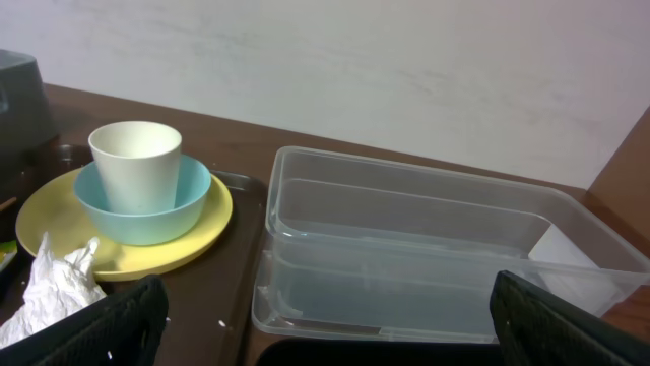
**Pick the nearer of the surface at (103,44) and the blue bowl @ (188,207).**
The blue bowl @ (188,207).

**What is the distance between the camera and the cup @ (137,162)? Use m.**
0.278 m.

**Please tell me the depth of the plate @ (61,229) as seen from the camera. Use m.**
0.300 m.

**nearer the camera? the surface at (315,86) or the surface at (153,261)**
The surface at (153,261).

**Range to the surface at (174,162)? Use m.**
0.302 m.

